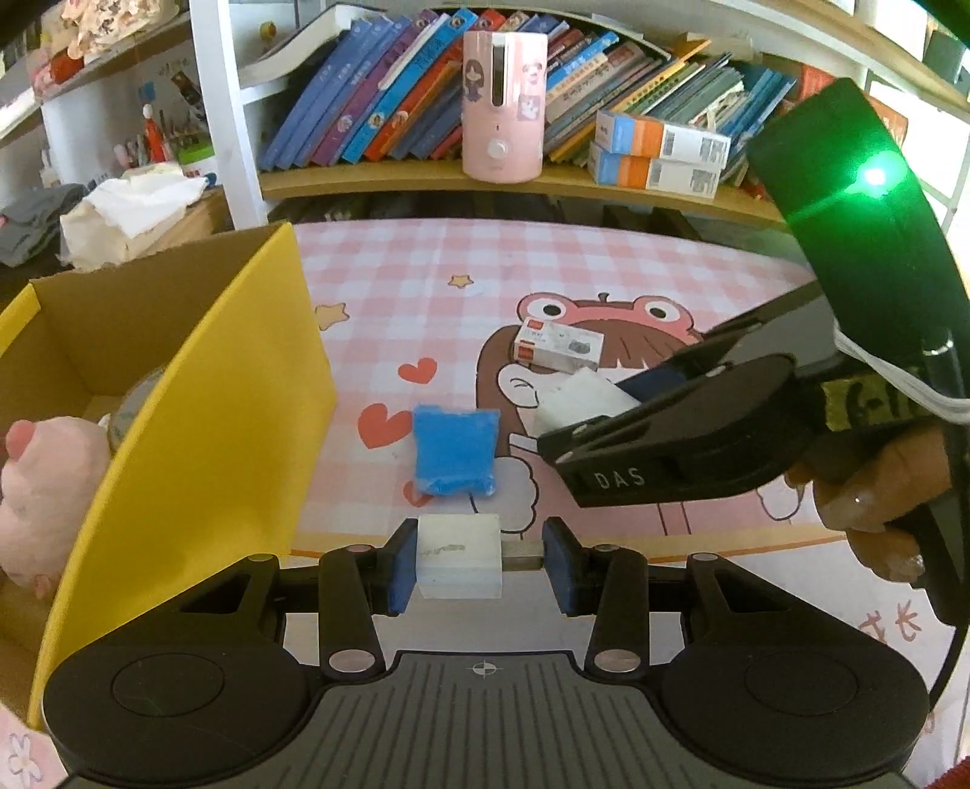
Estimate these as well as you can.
### If someone viewed this photo upside down, would the pink humidifier look higher than the blue packet seen at x=455, y=453 to them? Return JSON.
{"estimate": "no"}

### Should the operator aim the camera further left or right to frame the yellow cardboard box seen at x=231, y=395 in the middle? Return JSON.
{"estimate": "left"}

